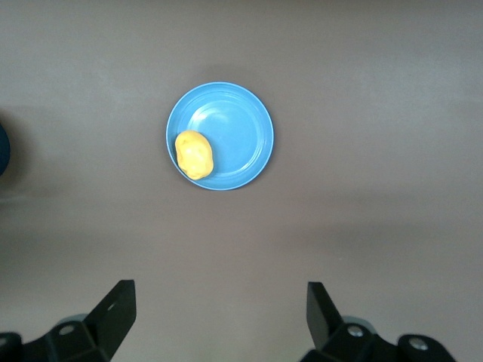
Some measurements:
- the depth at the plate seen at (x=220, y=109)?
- The plate seen at (x=220, y=109) has a depth from the camera of 551 millimeters.
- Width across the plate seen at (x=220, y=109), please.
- Side to side, the width of the plate seen at (x=220, y=109) is about 200 millimeters.
